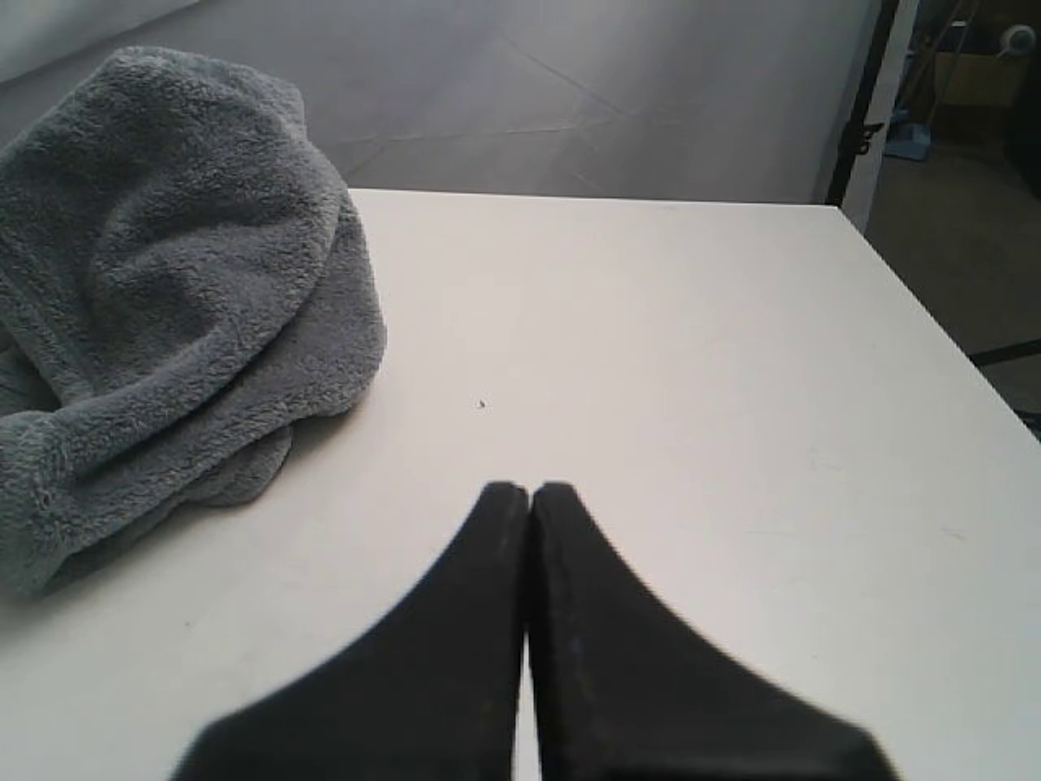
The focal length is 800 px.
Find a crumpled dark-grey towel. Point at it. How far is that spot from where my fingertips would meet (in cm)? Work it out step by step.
Where the fingertips would meet: at (528, 583), depth ≈ 12.0 cm
Crumpled dark-grey towel: at (161, 308), depth ≈ 34.2 cm
Forward = object depth − fingertip depth = 34.2 − 12.0 = 22.2 cm
Right of the fingertips ≈ -15.3 cm
Down from the fingertips ≈ -5.5 cm
Straight-line distance = √(forward² + right² + down²) = √(22.2² + (-15.3)² + (-5.5)²) = 27.5 cm
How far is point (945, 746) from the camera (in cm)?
26.8
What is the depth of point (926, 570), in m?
0.336
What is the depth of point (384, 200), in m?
0.616
